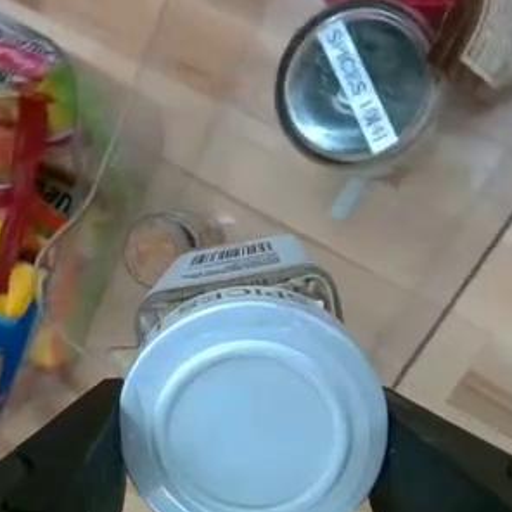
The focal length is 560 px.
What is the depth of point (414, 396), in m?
0.313
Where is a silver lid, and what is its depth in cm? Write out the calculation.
Location: (357, 87)
Edges: (275, 100), (431, 70)
Apparent size = sqrt((431 - 275)^2 + (100 - 70)^2) = 159 px
Actual size: about 5.2 cm
Distance = focal length * actual size / apparent size = 560 * 5.2 / 159 = 18.3 cm
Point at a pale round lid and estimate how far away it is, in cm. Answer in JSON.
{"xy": [253, 402], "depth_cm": 9.1}
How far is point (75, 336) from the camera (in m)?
0.378
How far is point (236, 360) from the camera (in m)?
0.090
